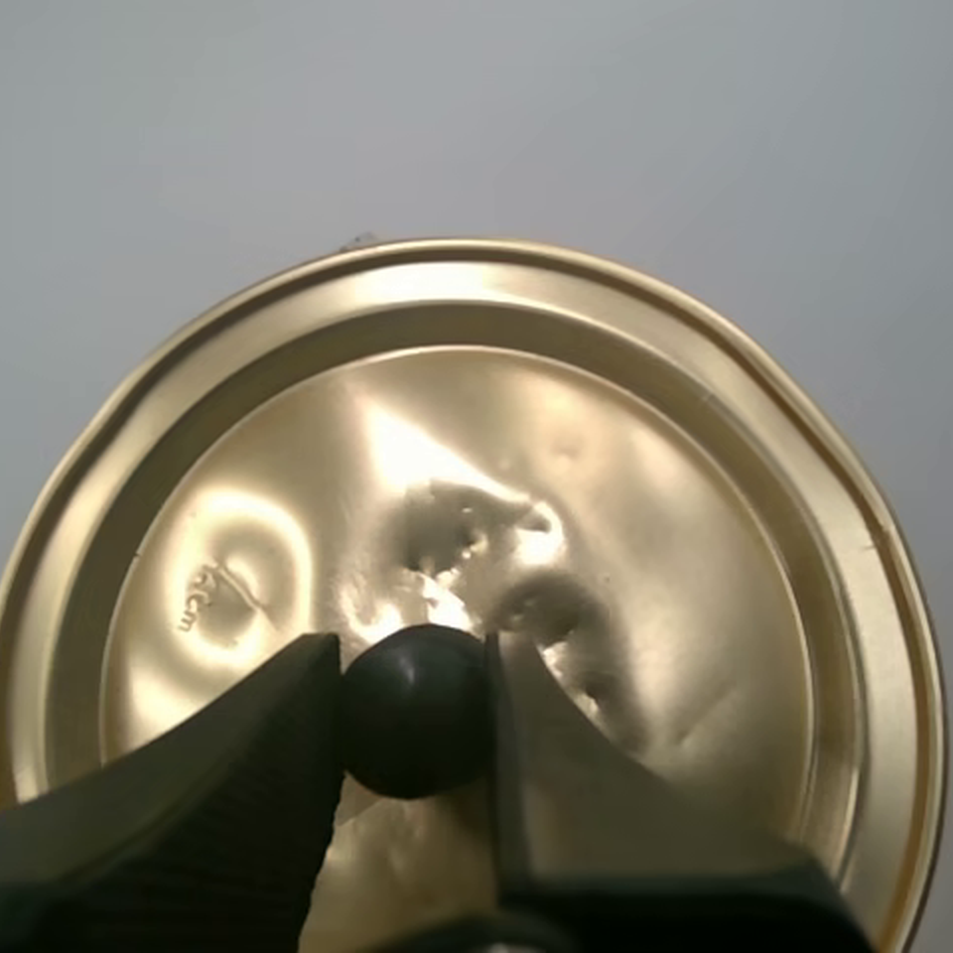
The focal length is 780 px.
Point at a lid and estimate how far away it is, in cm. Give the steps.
Pixel: (471, 435)
Endpoints: (43, 494), (930, 630)
Span in the image = √((930 − 43)² + (630 − 494)²) = 897 px
True span ≈ 16.0 cm
Distance from the camera = focal length × true span / span in the image = 780 × 16.0 / 897 = 13.9 cm
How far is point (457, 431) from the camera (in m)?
0.14
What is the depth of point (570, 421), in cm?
14.4
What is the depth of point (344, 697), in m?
0.12
